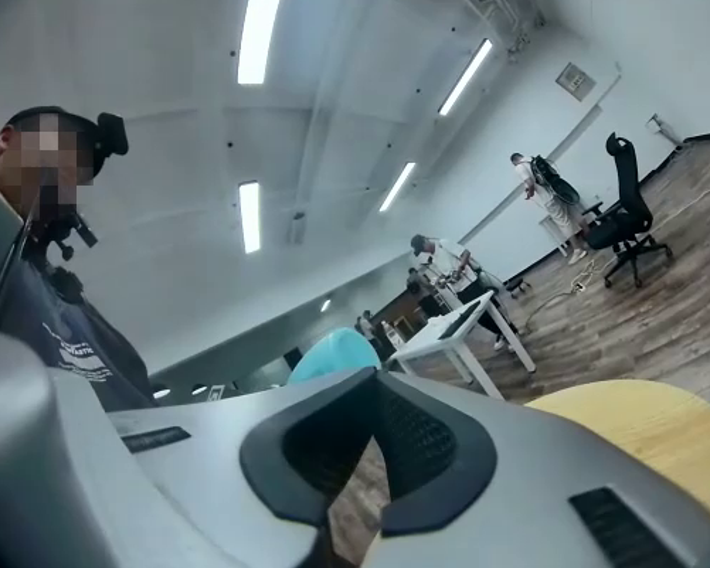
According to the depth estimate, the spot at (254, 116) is 2.2 meters from the camera.
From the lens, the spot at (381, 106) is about 2.9 meters away.
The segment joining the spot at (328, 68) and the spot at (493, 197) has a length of 4.3 meters.
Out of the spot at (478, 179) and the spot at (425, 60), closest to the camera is the spot at (425, 60).
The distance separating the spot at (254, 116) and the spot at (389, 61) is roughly 2.1 meters.
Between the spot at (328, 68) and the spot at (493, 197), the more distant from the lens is the spot at (493, 197).
